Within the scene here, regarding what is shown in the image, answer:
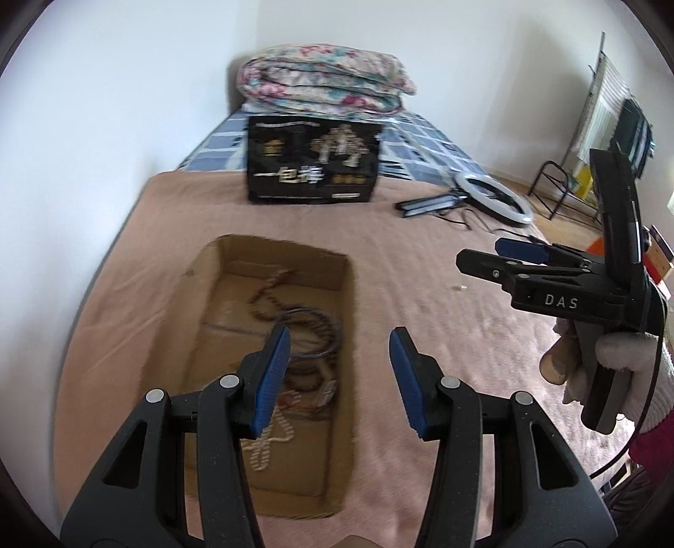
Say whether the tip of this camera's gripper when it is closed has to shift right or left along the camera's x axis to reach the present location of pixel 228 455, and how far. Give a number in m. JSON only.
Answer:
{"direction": "left", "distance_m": 0.026}

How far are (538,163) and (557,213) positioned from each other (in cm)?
47.7

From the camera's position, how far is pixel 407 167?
678 millimetres

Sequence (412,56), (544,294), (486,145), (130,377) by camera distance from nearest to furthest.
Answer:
(544,294)
(130,377)
(412,56)
(486,145)

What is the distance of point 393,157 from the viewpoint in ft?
2.356

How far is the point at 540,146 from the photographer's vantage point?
1502 millimetres

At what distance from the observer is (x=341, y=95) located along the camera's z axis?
2.985 ft

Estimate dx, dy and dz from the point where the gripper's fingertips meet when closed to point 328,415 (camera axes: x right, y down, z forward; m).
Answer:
(-0.009, 0.105, 0.085)

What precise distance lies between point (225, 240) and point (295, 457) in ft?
0.791

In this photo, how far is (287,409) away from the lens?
21.4 cm

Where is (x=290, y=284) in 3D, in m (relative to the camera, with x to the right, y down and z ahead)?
(-0.059, 0.023, 0.317)

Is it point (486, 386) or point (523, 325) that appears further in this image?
point (523, 325)

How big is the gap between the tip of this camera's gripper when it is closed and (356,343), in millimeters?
93

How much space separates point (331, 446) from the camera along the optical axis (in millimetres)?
194

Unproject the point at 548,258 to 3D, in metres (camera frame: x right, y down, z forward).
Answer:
(0.193, -0.007, 0.181)

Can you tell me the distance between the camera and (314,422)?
0.209 metres

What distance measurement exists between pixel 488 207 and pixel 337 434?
0.574 meters

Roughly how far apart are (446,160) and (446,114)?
3.027ft

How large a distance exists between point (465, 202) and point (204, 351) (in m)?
0.605

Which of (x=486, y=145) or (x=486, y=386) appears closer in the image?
(x=486, y=386)

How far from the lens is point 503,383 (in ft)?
0.847

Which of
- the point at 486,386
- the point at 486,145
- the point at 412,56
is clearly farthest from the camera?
the point at 486,145

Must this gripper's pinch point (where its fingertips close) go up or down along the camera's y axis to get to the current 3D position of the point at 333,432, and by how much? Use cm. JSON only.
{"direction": "down", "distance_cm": 11.5}

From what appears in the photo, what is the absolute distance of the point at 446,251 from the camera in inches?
16.60

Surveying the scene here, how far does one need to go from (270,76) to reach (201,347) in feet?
3.305

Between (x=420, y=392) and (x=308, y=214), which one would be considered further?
(x=308, y=214)

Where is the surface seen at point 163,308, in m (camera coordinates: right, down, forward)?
(-0.214, 0.052, 0.263)
